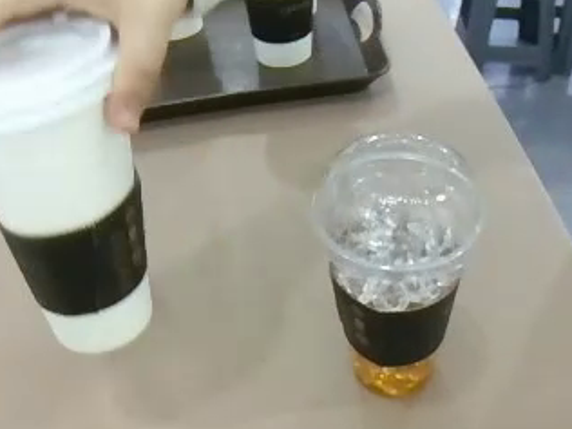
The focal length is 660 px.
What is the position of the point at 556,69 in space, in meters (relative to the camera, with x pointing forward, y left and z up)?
(2.289, -1.001, 0.568)

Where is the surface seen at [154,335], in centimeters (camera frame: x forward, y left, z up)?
(47.7, 9.9, -8.8)

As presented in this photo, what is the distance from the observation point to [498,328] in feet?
1.48

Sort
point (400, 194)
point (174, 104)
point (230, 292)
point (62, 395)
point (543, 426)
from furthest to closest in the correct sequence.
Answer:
point (174, 104) → point (230, 292) → point (62, 395) → point (543, 426) → point (400, 194)

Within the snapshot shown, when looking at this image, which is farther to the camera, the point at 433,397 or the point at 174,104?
the point at 174,104

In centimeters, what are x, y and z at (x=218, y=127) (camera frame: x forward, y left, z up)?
(65.6, 6.9, 8.8)

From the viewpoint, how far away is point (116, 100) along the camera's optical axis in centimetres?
27.9

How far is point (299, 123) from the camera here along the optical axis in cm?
64.5

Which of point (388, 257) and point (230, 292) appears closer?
point (388, 257)

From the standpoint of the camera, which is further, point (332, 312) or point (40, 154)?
point (332, 312)

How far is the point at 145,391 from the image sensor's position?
443 millimetres

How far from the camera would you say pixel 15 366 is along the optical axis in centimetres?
47.0

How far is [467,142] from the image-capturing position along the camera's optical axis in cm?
60.5

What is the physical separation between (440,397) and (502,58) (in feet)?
6.98

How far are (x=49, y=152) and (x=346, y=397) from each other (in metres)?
0.26

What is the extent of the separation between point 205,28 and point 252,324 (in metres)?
0.46

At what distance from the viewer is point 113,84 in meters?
0.28

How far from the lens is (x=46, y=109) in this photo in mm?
262

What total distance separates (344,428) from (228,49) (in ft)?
1.62

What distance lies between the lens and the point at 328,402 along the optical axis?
42.2 centimetres

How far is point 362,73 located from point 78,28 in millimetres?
443

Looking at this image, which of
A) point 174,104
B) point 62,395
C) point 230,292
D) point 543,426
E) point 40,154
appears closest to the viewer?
point 40,154

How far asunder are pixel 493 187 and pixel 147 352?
0.32 meters
